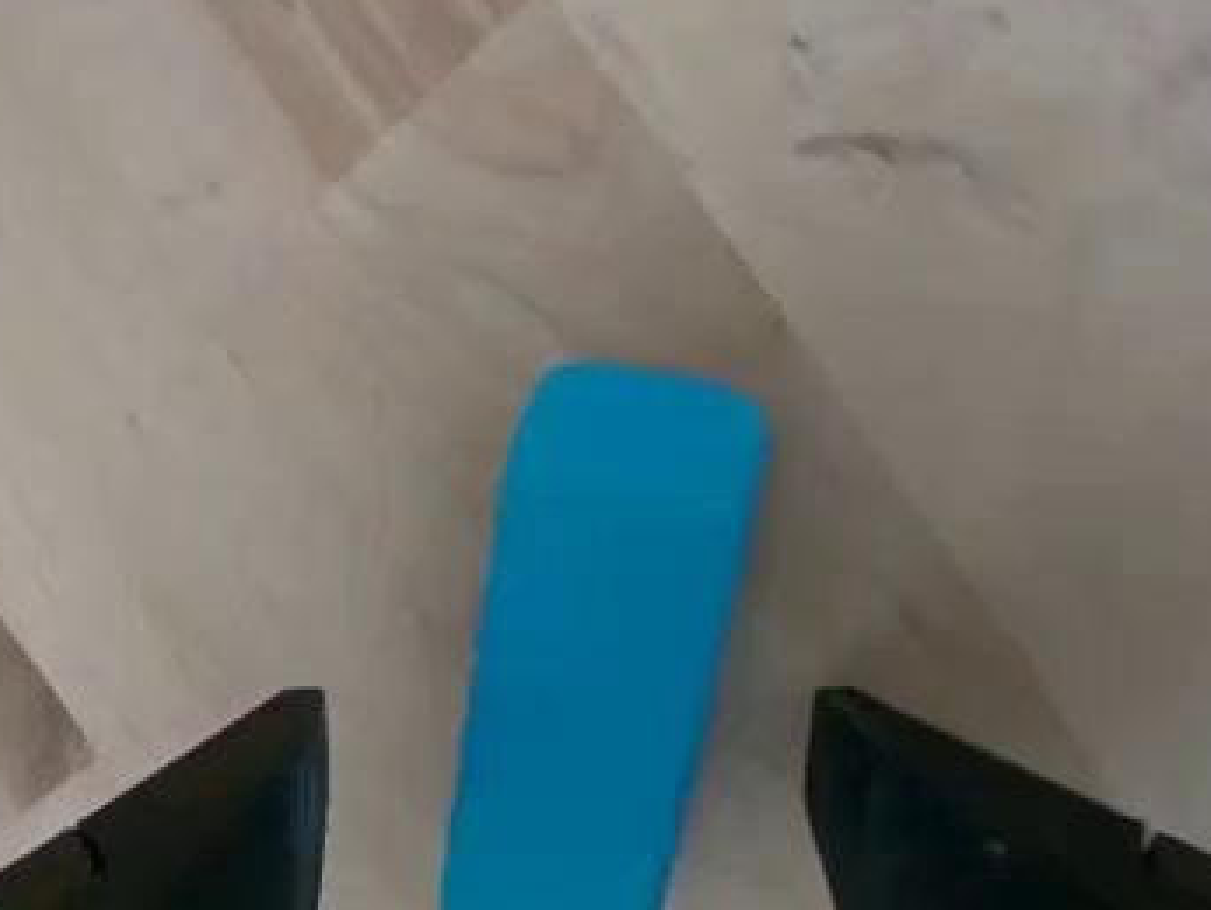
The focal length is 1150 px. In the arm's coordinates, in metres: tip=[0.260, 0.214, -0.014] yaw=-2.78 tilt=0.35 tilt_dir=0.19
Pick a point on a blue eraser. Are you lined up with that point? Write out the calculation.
Blue eraser: pixel (607, 663)
Where the gripper would land: (575, 730)
Offset right in the image ≈ 0.005 m
Offset up in the image ≈ 0.010 m
Image right, in the arm's axes = (cos(yaw), sin(yaw)) = (cos(-2.78), sin(-2.78)) = (-0.935, -0.354)
Image up, in the arm's axes = (-sin(yaw), cos(yaw)) = (0.354, -0.935)
Move = offset right * image right + offset up * image up = 0.005 * (-0.935, -0.354) + 0.010 * (0.354, -0.935) = (-0.001, -0.011) m
Target = tip + move = (0.260, 0.214) + (-0.001, -0.011) = (0.259, 0.203) m
Length of the move = sqrt((-0.001)^2 + (-0.011)^2) = 0.011 m
Lined up (within 0.02 m)? 0.011 < 0.02, so yes
